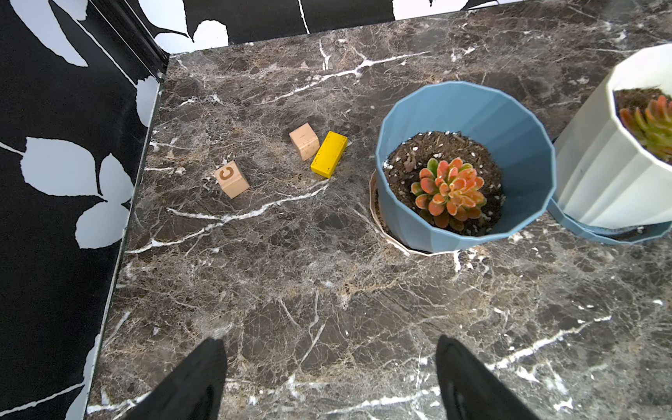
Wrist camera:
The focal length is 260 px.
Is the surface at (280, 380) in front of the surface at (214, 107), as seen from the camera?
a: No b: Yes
b
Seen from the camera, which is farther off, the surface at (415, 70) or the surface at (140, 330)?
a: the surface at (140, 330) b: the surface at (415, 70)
b
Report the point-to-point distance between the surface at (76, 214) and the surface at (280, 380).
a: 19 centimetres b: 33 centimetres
b
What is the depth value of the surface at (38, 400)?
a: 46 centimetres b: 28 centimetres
b
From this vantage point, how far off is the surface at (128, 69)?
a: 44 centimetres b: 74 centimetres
a
